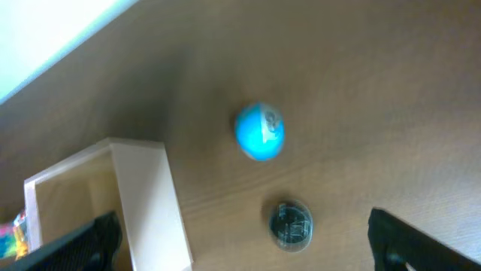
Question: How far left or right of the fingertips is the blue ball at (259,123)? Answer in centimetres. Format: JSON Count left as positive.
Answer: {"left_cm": -2}

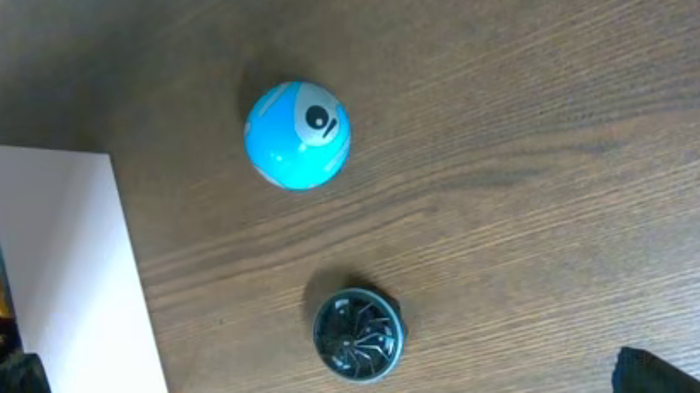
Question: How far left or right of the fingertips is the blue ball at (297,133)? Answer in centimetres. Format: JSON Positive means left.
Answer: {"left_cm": 1}

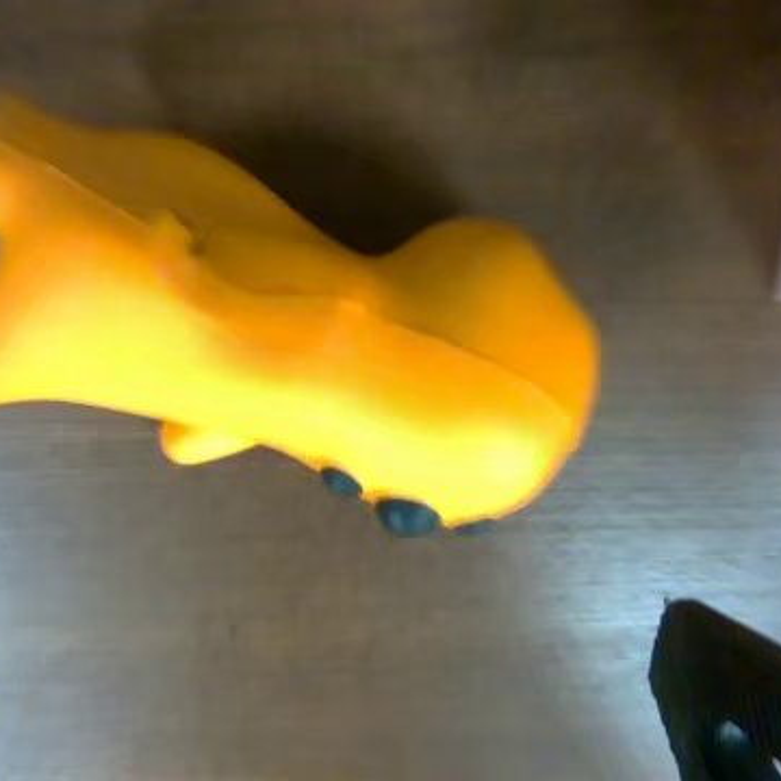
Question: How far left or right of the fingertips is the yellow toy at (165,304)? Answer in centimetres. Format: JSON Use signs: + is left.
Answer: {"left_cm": 3}

